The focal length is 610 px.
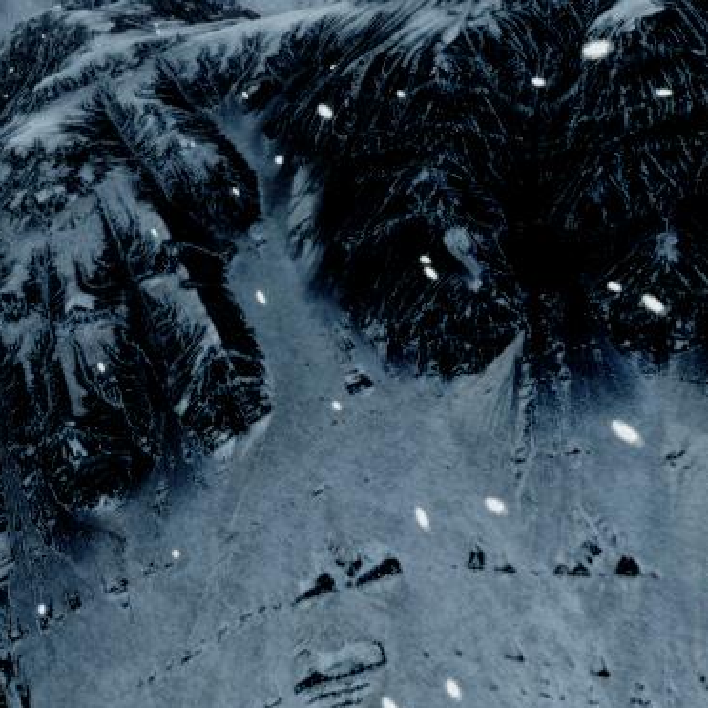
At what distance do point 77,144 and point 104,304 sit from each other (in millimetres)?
2284

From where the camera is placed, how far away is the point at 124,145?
5893 mm

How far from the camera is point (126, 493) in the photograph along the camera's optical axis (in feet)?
12.7

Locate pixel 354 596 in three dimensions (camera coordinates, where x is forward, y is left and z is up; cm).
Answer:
(326, 2, -123)

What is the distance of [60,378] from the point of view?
13.6 feet

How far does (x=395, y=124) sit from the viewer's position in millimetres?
4654

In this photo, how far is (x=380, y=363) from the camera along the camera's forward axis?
4.16 meters

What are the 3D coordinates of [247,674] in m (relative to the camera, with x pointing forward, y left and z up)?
(3.13, 0.54, -1.57)

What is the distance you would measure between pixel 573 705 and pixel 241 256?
3.62m

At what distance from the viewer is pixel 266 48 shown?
6399mm

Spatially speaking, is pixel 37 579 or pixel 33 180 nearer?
pixel 37 579

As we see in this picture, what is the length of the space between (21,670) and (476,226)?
3.80 m

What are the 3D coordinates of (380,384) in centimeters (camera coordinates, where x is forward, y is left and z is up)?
(406, -16, -18)

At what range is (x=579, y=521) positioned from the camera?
10.8ft

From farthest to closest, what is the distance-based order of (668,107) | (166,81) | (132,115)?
(166,81) > (132,115) > (668,107)

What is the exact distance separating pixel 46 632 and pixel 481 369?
2963 millimetres

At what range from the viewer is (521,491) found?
3.46 meters

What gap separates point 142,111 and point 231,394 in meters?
3.63

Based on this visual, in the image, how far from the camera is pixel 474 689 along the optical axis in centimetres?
293

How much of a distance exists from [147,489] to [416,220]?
8.42 feet

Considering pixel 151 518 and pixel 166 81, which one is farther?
pixel 166 81

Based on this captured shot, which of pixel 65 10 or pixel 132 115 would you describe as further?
pixel 65 10

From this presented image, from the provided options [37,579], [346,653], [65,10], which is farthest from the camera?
[65,10]
